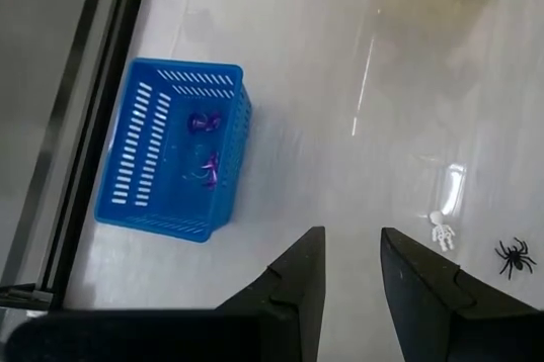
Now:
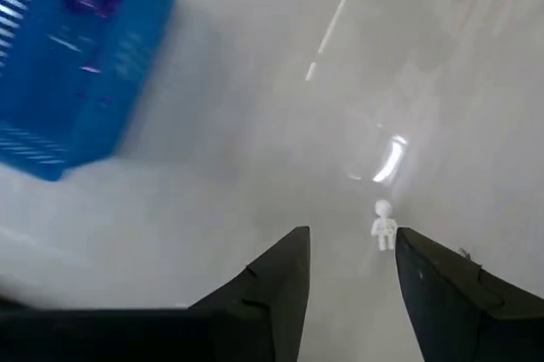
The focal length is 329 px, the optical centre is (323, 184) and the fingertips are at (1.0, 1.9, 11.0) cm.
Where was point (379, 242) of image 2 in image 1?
[441, 245]
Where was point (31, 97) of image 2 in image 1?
[173, 194]
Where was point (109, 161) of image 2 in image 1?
[228, 226]
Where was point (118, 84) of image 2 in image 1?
[230, 168]
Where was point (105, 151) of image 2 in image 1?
[226, 218]
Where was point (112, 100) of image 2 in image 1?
[228, 179]
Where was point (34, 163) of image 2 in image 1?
[190, 233]
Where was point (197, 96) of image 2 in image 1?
[278, 166]
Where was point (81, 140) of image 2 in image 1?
[214, 211]
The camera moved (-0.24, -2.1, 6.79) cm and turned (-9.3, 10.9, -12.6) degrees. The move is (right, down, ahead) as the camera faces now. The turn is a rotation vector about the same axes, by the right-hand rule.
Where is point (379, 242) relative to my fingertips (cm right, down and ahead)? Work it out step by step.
In image 1: (441, 245)
Lens distortion: small
Without the rotation = (441, 245) rotated by (9.3, -10.9, 12.6) degrees = (364, 206)
Shift in y = 206 − 242 = -36 px
Pixels from centre = 206 − 184 = 22 px
Depth = (focal length × move down − pixels from centre × move ahead) ÷ shift = (329 × (-2.1) − 22 × 6.79) ÷ (-36) = (-690.9 − 149.38) ÷ (-36) = -840.28 ÷ (-36) = 23.3 cm
Right of the camera = (x − centre x) × depth ÷ focal length = (379 − 323) × 23.3 ÷ 329 = 4.0 cm
Down from the camera = (y − centre y) × depth ÷ focal length = (242 − 184) × 23.3 ÷ 329 = 4.1 cm
Offset = (right, down, depth) − fingertips = (4.0, 4.1, 23.3) − (1.0, 1.9, 11.0) = (3.0, 2.2, 12.3) cm
Would closing now pinch that exact spot? no
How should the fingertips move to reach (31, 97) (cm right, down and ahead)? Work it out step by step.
In image 1: (173, 194)
Lens distortion: small
Without the rotation = (173, 194) rotated by (9.3, -10.9, 12.6) degrees = (94, 93)
Shift in x = 94 − 31 = 63 px
Pixels from centre = 94 − 323 = -229 px
Depth = (focal length × move right − pixels from centre × move ahead) ÷ shift = (329 × (-0.24) − (-229) × 6.79) ÷ 63 = (-78.96 − (-1554.91)) ÷ 63 = 1475.95 ÷ 63 = 23.4 cm
Right of the camera ≈ -21.1 cm
Down from the camera ≈ -6.2 cm
Offset = (right, down, depth) − fingertips = (-21.1, -6.2, 23.4) − (1.0, 1.9, 11.0) = (-22.1, -8.1, 12.4) cm
Would closing now pinch that exact spot? no
